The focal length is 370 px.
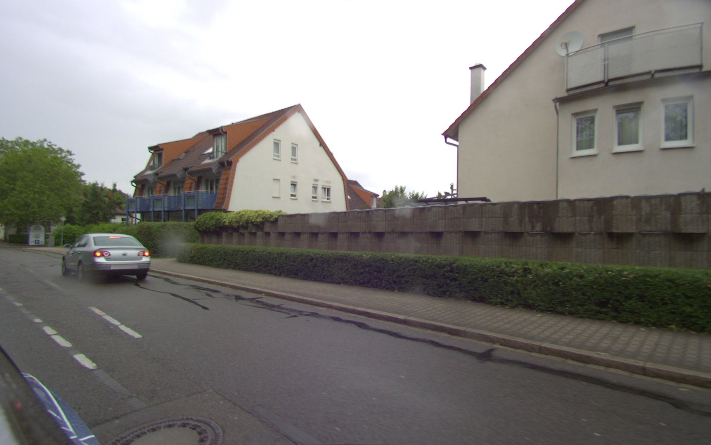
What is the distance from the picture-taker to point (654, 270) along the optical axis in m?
5.61

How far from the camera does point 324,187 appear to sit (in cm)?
3166

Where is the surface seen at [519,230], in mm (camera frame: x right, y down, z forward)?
(3599, 190, 7859)

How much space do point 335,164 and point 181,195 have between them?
12.9 m

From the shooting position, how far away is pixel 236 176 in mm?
24890

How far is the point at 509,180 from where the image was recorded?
1392 cm

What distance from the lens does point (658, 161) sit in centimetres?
1029

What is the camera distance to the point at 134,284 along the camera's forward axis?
9992mm

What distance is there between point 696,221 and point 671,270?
3.68 ft

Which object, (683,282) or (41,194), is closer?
(683,282)

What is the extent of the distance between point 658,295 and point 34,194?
6035 cm

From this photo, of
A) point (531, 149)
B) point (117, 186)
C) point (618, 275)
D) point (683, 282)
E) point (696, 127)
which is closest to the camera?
point (683, 282)

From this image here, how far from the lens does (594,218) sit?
7122mm

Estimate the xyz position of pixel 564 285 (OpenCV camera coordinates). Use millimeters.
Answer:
(3754, 1096, 6472)

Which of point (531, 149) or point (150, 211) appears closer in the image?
point (531, 149)

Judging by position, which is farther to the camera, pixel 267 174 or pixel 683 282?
pixel 267 174

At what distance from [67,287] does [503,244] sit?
1113cm

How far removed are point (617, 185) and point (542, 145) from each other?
3.00 metres

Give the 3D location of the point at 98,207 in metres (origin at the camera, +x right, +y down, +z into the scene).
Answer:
(-22.98, -1.22, 33.76)

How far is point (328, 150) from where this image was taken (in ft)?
104

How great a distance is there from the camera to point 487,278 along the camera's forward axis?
289 inches

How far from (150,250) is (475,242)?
8666 mm

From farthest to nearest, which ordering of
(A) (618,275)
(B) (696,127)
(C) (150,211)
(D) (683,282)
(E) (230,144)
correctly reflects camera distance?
1. (C) (150,211)
2. (E) (230,144)
3. (B) (696,127)
4. (A) (618,275)
5. (D) (683,282)
